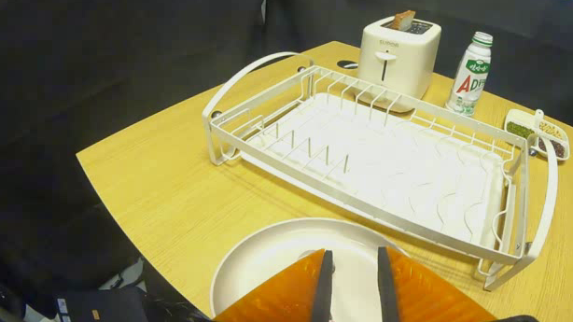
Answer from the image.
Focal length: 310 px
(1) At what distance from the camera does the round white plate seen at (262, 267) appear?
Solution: It's roughly 28.9 cm from the lens.
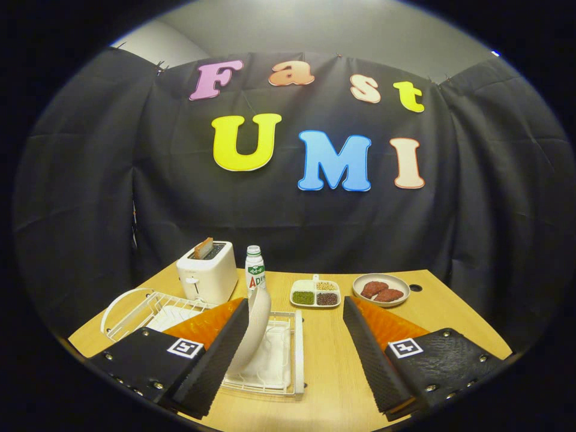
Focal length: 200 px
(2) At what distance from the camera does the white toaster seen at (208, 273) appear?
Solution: It's roughly 44.4 cm from the lens.
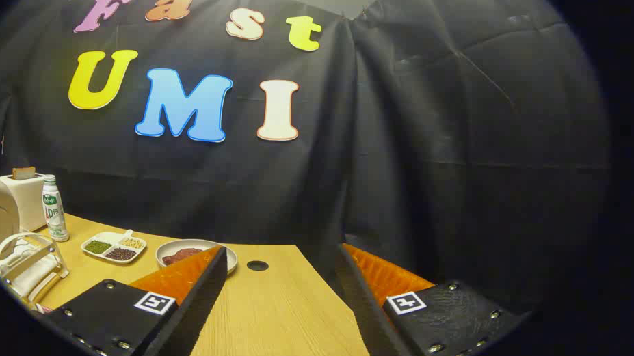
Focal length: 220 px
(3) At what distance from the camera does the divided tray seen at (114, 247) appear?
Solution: It's roughly 34.9 cm from the lens.
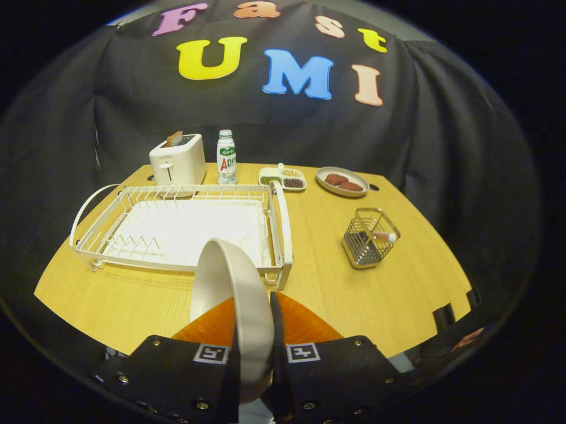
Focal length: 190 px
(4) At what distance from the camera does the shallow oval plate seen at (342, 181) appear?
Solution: It's roughly 68.1 cm from the lens.
